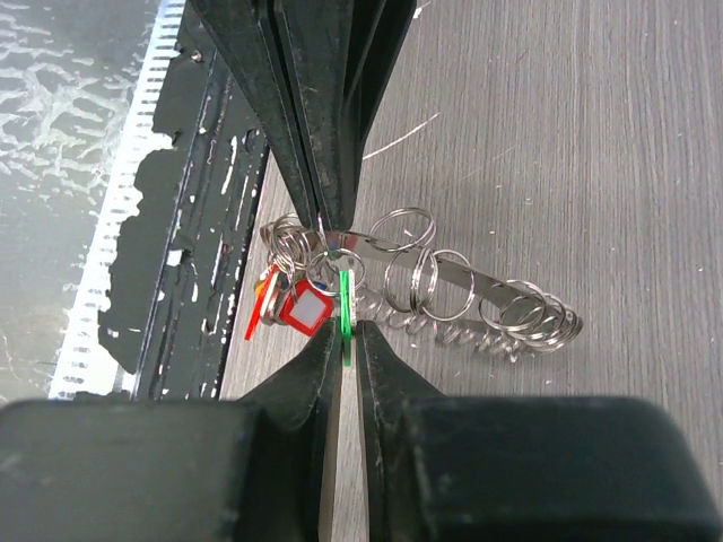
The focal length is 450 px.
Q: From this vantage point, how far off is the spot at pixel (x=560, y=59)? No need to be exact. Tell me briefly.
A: The depth is 33 centimetres.
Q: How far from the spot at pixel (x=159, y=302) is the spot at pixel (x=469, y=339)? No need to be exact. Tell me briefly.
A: Roughly 22 centimetres.
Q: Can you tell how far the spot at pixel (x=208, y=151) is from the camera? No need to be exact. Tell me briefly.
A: Close to 35 centimetres.
